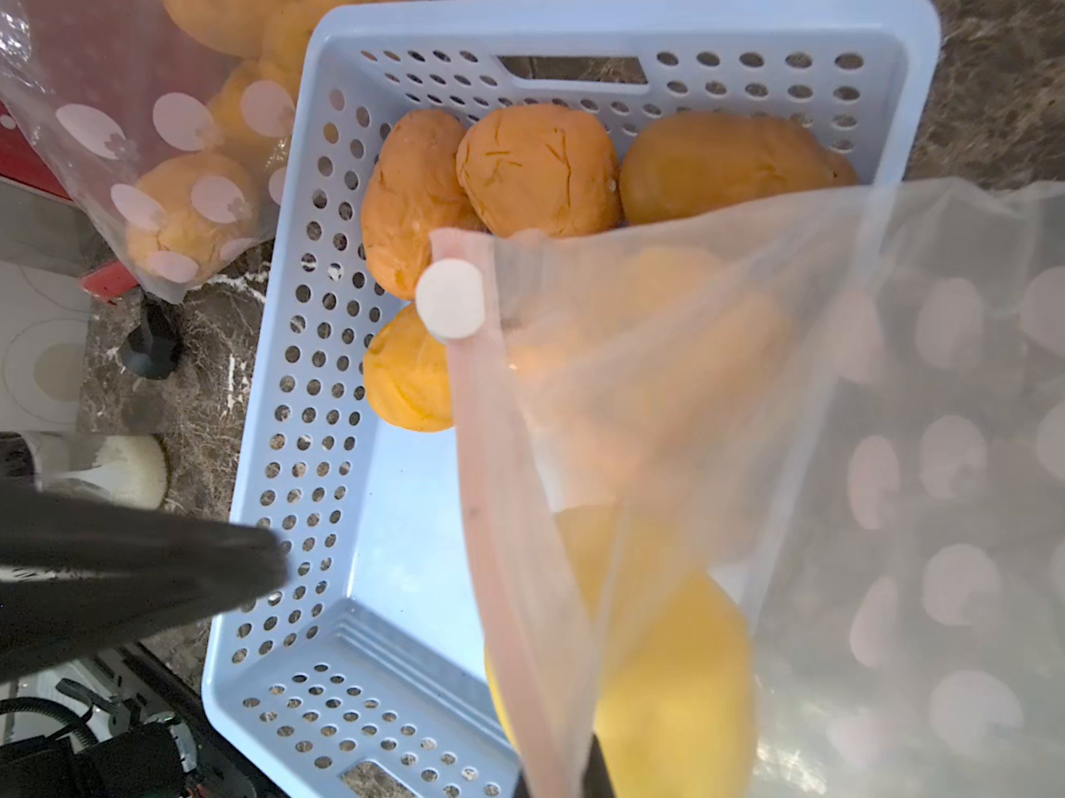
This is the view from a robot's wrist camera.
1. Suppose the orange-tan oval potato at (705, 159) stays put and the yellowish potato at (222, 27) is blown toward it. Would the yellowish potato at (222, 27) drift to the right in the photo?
yes
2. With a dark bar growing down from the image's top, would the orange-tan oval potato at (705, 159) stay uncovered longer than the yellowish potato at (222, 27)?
yes
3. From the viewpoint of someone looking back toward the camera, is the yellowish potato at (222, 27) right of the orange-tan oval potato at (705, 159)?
yes
